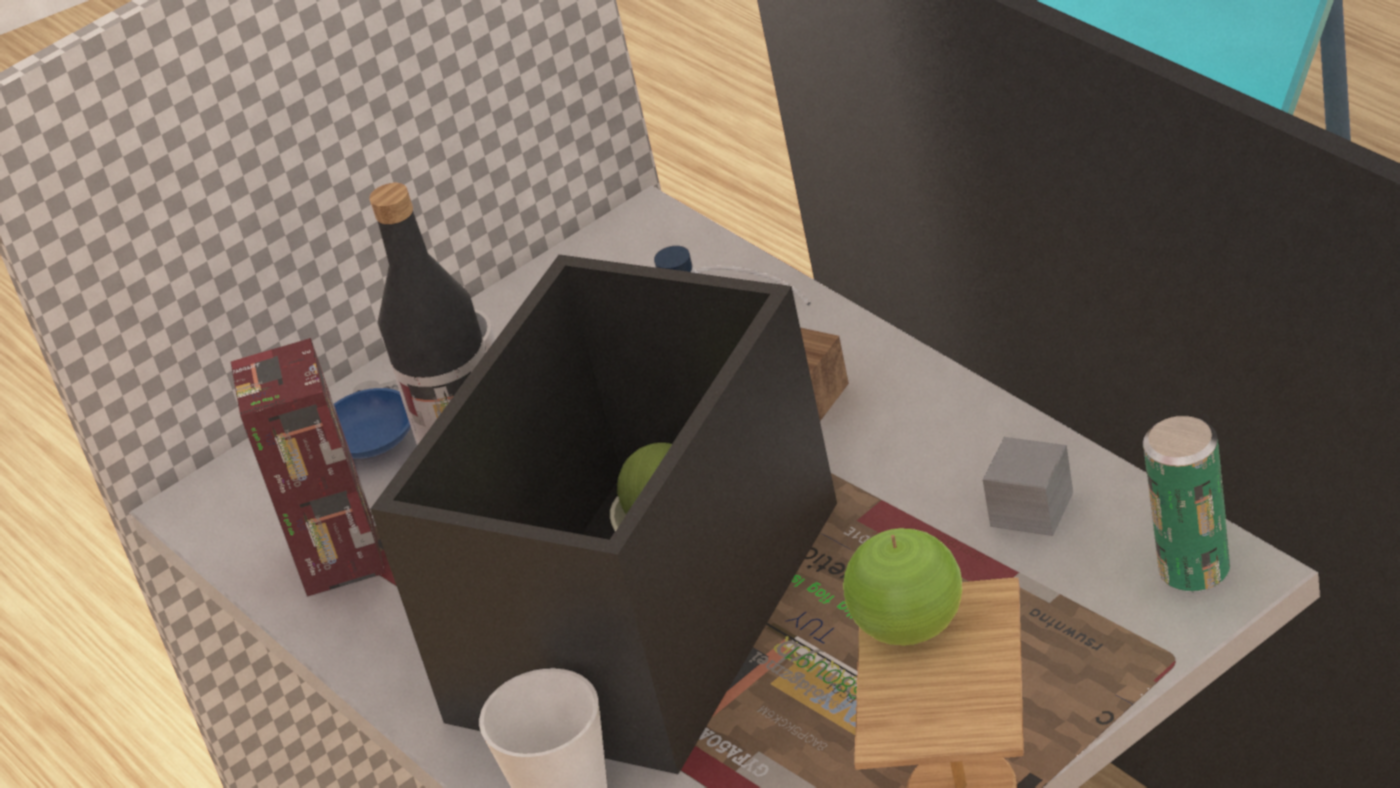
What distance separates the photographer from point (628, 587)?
6.723 ft

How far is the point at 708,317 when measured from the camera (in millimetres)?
2266

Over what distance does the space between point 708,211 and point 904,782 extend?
183.0 cm

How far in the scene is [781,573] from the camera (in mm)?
2281

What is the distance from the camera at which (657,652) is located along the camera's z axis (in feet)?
6.905

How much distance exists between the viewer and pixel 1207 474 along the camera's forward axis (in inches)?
84.22

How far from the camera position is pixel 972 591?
207.2 centimetres

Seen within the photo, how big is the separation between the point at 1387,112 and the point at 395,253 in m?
1.856

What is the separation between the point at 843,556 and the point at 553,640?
291 millimetres

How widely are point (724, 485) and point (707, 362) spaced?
16.2 centimetres

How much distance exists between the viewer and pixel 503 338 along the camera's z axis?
223.9 cm

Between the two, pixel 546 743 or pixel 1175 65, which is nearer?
pixel 546 743

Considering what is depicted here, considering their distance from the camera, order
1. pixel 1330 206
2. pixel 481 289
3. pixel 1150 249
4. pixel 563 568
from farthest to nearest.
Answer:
pixel 481 289 > pixel 1150 249 > pixel 1330 206 > pixel 563 568

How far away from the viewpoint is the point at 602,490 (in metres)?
2.405

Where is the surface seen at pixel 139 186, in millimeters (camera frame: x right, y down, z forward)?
(-451, -167, 2396)

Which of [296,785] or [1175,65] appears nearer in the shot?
[1175,65]

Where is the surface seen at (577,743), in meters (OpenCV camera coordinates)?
(-0.086, 0.244, 2.079)

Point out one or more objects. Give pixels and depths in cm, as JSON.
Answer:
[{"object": "bowl", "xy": [372, 421], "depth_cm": 254.7}, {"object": "box", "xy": [307, 466], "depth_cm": 231.4}]
